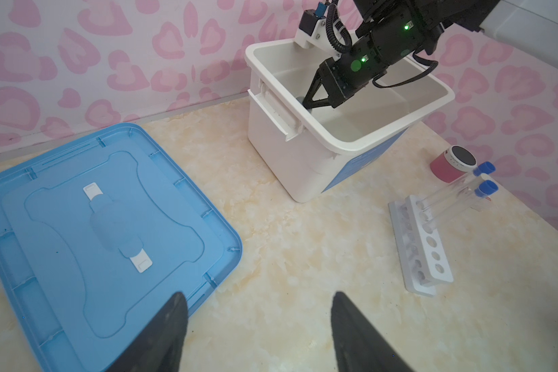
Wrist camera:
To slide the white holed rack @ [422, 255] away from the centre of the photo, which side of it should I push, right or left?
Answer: Left
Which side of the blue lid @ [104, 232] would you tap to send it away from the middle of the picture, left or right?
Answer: Right
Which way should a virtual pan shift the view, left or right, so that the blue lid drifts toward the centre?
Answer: Left
